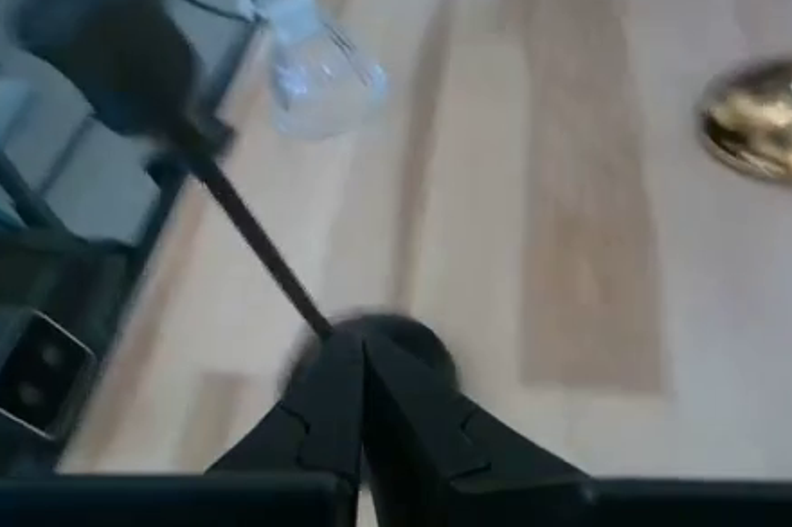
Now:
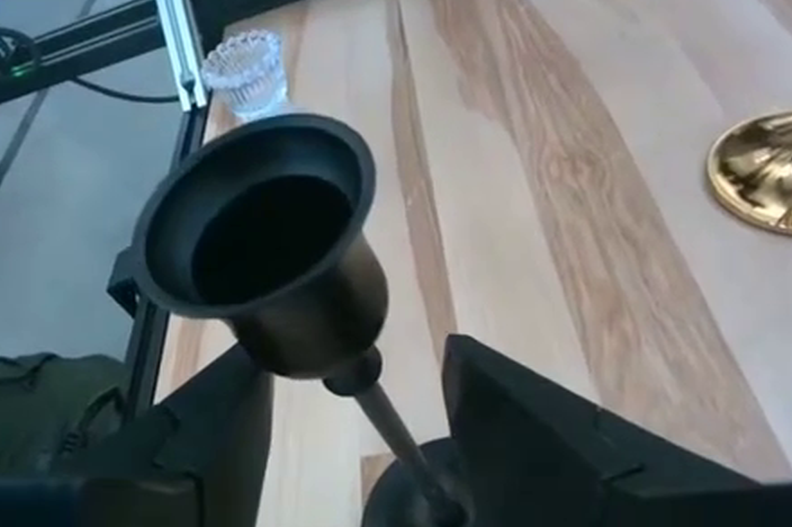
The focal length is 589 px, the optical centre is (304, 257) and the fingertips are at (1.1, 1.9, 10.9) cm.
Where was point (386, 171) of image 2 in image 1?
[400, 84]
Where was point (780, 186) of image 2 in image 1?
[765, 127]
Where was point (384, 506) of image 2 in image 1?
[298, 362]
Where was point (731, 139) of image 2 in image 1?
[726, 81]
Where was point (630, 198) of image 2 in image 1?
[621, 133]
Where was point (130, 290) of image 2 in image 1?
[162, 168]
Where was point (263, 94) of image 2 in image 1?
out of view
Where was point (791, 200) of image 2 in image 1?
[775, 143]
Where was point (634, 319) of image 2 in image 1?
[585, 239]
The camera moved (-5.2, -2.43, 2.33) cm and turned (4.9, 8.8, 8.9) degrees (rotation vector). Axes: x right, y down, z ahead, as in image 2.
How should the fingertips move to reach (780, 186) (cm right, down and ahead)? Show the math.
Same point in image 1: (765, 127)
Lens distortion: small
Without the rotation = (765, 127) rotated by (-4.9, -8.8, -8.9) degrees = (609, 133)
Disparity in x = 609 - 780 = -171 px
Pixels from centre = 609 - 304 = 305 px
Depth = (focal length * move right - pixels from centre * move ahead) / disparity = (589 * (-5.2) - 305 * 2.33) / (-171) = (-3062.8 - 710.65) / (-171) = -3773.45 / (-171) = 22.1 cm
Right of the camera: about 18.1 cm
Down from the camera: about -2.7 cm
Offset = (right, down, depth) - fingertips = (18.1, -2.7, 22.1) - (1.1, 1.9, 10.9) = (17.0, -4.6, 11.2) cm
Would closing now pinch that exact spot? no
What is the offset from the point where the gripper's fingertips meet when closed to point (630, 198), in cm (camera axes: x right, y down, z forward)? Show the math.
Same point in image 1: (621, 133)
Lens distortion: small
Without the rotation = (621, 133) rotated by (-4.9, -8.8, -8.9) degrees = (492, 154)
Disparity in x = 492 - 630 = -138 px
Pixels from centre = 492 - 304 = 188 px
Depth = (focal length * move right - pixels from centre * move ahead) / disparity = (589 * (-5.2) - 188 * 2.33) / (-138) = (-3062.8 - 438.04) / (-138) = -3500.84 / (-138) = 25.4 cm
Right of the camera: about 14.2 cm
Down from the camera: about -2.6 cm
Offset = (right, down, depth) - fingertips = (14.2, -2.6, 25.4) - (1.1, 1.9, 10.9) = (13.1, -4.5, 14.5) cm
Would closing now pinch that exact spot? no
